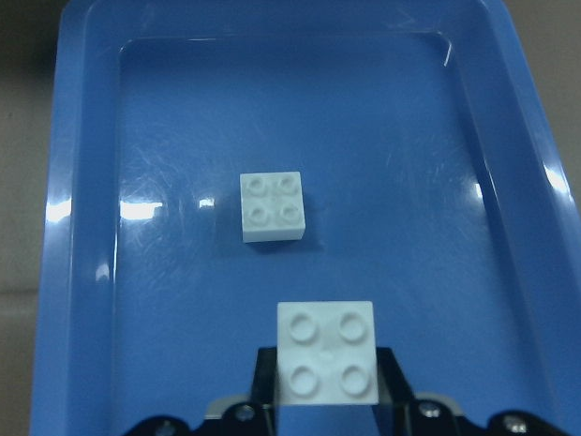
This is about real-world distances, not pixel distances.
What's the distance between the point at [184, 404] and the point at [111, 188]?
0.118 m
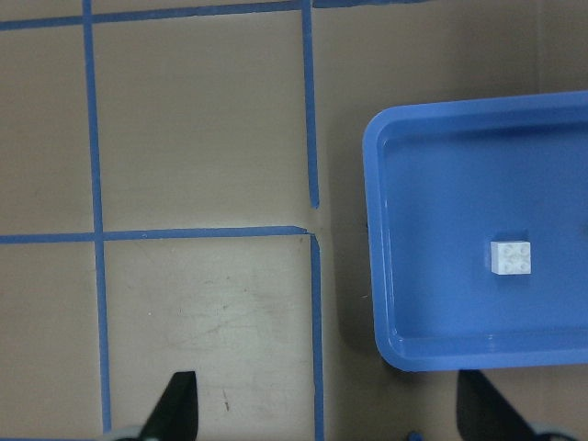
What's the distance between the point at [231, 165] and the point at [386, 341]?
0.247 m
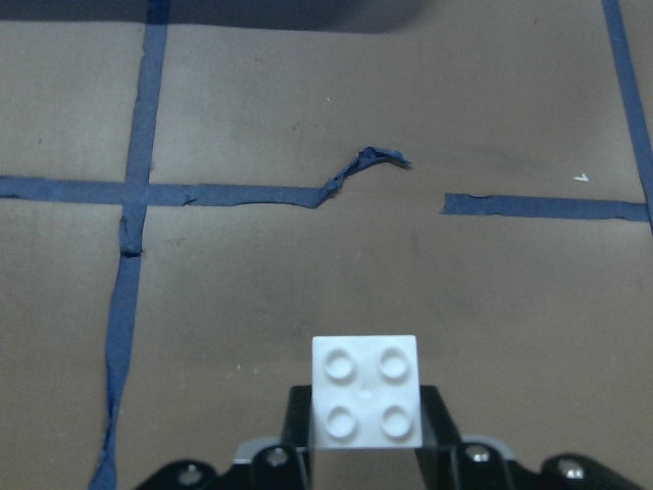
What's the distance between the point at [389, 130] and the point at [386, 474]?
0.150 m
